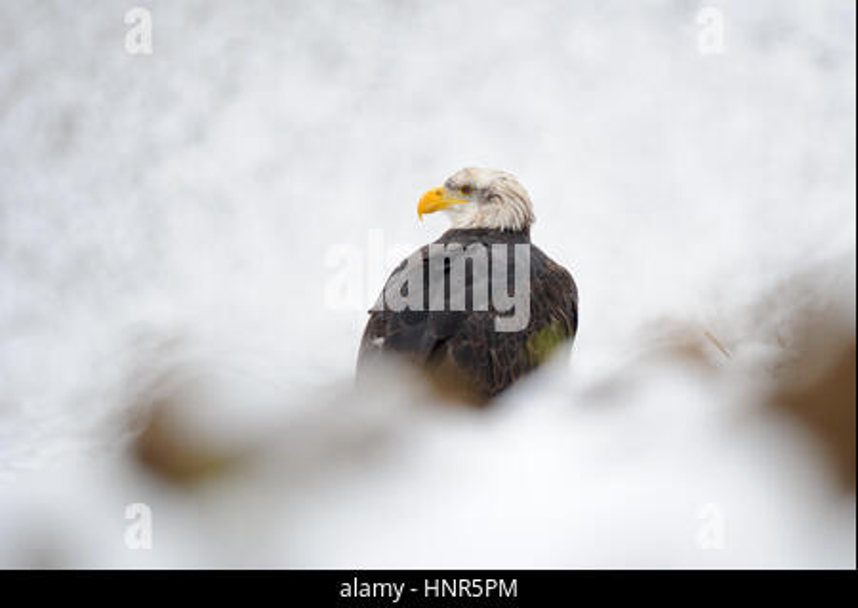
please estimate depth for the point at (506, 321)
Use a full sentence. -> The distance between the lens and the point at (506, 321) is 4.6 ft.
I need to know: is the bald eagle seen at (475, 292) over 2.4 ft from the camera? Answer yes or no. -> yes
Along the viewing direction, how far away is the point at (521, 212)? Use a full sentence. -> The camera sees the point at (521, 212) at a depth of 5.8 ft.
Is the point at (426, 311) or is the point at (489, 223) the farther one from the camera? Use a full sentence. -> Given the point at (426, 311) and the point at (489, 223), the farther one from the lens is the point at (489, 223).
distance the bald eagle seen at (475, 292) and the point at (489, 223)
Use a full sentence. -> The straight-line distance between the bald eagle seen at (475, 292) and the point at (489, 223) is 1.2 ft.
